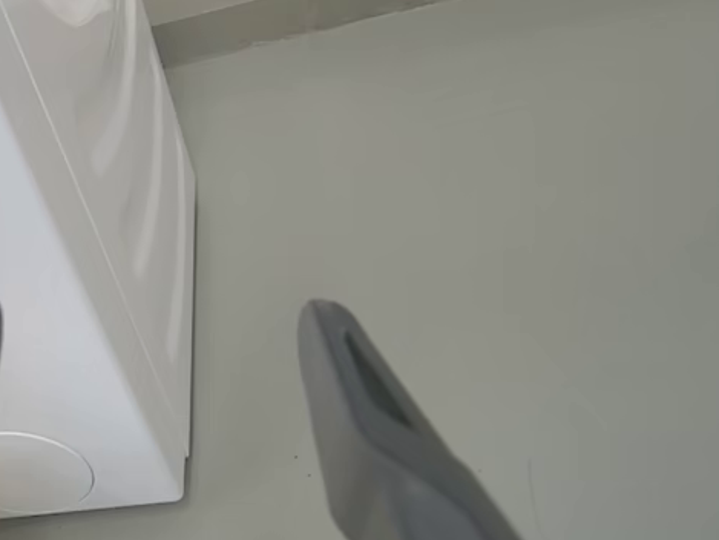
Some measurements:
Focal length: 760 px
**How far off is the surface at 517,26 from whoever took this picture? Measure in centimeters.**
97.6

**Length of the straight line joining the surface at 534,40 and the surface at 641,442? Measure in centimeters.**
53.9

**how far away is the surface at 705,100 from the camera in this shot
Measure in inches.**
32.1

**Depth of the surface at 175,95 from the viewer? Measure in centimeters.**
99.9

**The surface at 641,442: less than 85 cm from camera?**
yes

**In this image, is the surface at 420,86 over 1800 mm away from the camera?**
no

